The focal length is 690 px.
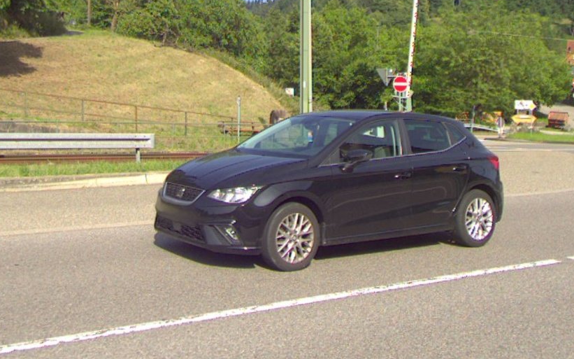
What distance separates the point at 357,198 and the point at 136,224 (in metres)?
2.67

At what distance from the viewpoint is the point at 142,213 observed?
8.76 metres

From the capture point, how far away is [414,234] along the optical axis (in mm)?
8364

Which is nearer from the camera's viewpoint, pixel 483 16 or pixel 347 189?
pixel 347 189

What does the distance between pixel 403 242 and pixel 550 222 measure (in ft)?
9.02

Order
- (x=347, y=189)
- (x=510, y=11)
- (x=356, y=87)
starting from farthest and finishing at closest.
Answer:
1. (x=356, y=87)
2. (x=510, y=11)
3. (x=347, y=189)

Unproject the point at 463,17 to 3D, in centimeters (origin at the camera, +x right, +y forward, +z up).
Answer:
(1620, 6646, 1468)

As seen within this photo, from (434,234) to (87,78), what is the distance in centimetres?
2511

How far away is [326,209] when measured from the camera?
6.83 meters

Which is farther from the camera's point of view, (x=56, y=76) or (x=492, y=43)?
(x=492, y=43)

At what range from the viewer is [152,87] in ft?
106

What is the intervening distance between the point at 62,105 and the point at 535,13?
54.1m

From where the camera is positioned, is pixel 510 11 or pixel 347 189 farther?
pixel 510 11

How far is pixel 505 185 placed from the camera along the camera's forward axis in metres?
8.39

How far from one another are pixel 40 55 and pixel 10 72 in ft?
14.3

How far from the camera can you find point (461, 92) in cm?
6714

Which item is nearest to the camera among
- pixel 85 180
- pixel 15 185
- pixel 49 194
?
pixel 49 194

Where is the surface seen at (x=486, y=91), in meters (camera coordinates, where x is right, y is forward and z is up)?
(18.68, 69.16, 8.25)

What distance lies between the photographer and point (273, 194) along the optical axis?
6.91 m

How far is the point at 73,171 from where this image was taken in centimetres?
1177

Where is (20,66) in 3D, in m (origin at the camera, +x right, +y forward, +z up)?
(-11.89, 29.17, 4.80)

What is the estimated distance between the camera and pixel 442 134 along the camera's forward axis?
790 cm

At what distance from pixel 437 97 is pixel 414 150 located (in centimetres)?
6927
